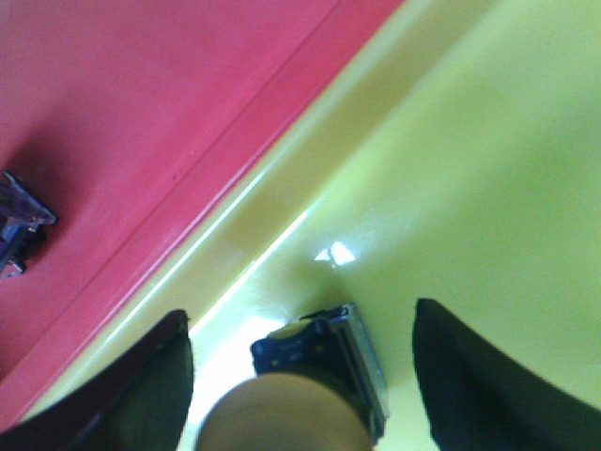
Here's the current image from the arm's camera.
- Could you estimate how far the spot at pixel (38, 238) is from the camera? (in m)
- about 0.182 m
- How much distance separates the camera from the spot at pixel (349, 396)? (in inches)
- about 4.3 in
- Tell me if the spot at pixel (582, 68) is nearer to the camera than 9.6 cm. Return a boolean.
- false
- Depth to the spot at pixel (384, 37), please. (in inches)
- about 5.1 in
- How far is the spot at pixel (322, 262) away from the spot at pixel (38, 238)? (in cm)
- about 11.2 cm
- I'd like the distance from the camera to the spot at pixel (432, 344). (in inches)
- about 4.0 in
